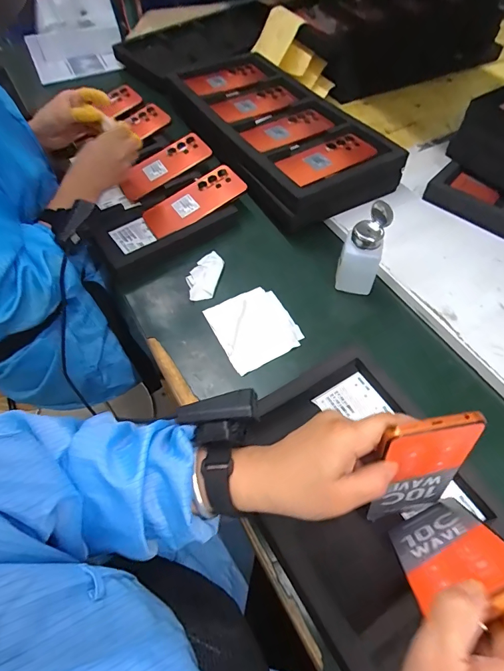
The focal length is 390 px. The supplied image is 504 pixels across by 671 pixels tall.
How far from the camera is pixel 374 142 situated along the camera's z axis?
0.599m

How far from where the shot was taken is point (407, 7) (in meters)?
0.680

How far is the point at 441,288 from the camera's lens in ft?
1.784

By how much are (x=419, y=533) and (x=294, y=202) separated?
0.430 metres

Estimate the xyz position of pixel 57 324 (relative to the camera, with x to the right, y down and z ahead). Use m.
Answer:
(-0.298, -0.017, 0.598)

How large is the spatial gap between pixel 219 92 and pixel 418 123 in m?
0.383

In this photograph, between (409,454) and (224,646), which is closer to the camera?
(409,454)

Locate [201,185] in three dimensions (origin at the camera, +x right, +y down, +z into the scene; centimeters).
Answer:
(-7.9, -23.4, 60.6)

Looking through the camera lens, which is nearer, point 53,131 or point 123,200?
point 53,131

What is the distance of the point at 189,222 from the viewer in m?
0.593

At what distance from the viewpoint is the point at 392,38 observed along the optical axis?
0.708 metres

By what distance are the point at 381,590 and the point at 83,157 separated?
0.586m

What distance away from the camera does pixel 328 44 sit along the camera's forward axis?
69.3 cm

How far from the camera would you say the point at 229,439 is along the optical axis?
318 mm

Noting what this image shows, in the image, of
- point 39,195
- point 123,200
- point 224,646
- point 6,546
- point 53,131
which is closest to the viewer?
point 6,546

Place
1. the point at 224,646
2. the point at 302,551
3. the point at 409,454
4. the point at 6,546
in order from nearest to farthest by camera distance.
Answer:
the point at 6,546, the point at 409,454, the point at 224,646, the point at 302,551

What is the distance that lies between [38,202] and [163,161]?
0.726ft

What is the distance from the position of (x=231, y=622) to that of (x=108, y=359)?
46.7 cm

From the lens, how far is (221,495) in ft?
1.025

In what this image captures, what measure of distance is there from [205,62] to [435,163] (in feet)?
1.402

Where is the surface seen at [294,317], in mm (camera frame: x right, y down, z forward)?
(59, -26, 549)

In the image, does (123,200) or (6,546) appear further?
(123,200)

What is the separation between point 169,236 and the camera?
22.47 inches
